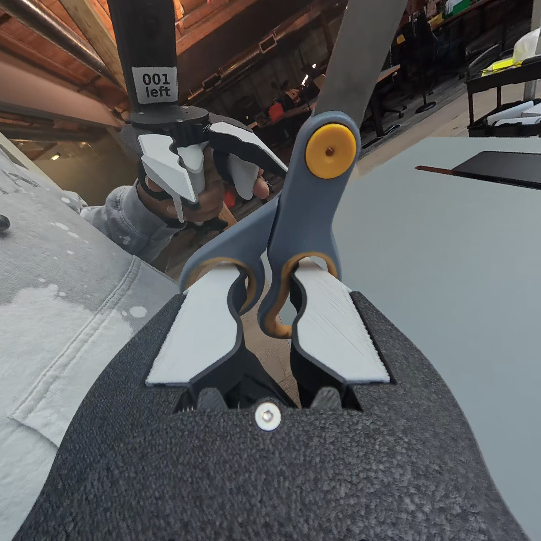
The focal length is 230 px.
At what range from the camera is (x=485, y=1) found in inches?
122.23

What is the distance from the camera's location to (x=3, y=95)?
2.393 metres

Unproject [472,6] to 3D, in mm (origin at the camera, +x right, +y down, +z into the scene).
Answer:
(2841, -3707, 3186)

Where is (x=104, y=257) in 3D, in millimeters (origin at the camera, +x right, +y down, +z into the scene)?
(-162, -12, 221)

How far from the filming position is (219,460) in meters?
0.045

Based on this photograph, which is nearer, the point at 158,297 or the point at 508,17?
the point at 158,297

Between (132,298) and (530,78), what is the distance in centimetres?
184.6

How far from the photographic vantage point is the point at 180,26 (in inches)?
171.98

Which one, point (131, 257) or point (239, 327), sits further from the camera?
point (131, 257)

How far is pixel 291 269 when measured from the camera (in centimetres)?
11.2

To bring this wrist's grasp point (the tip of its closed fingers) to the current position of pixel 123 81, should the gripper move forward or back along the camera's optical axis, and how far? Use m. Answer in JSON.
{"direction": "forward", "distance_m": 1.885}

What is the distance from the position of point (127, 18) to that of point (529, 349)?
0.528 metres

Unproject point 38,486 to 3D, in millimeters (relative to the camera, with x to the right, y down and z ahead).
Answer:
(-124, 115, 121)

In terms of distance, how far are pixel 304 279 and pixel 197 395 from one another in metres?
0.062

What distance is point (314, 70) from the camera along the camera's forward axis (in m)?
3.364

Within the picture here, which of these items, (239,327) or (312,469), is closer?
(312,469)

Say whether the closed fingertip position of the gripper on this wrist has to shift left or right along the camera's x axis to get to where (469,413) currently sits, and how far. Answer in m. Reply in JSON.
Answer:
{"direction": "right", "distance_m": 0.237}

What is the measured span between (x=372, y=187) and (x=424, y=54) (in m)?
4.394

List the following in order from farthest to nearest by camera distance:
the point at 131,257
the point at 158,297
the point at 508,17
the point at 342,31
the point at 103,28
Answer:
the point at 508,17 → the point at 103,28 → the point at 131,257 → the point at 158,297 → the point at 342,31

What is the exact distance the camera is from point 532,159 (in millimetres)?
512

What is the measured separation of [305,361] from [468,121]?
345.3 cm

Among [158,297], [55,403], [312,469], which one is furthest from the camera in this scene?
[158,297]

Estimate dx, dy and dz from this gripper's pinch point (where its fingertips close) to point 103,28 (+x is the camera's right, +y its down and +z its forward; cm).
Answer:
(-136.4, -196.5, 170.5)

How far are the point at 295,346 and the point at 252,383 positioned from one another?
0.331m

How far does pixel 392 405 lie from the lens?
0.189 feet

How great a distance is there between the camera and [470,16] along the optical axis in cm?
349.0

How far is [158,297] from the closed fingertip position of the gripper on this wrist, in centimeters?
15.0
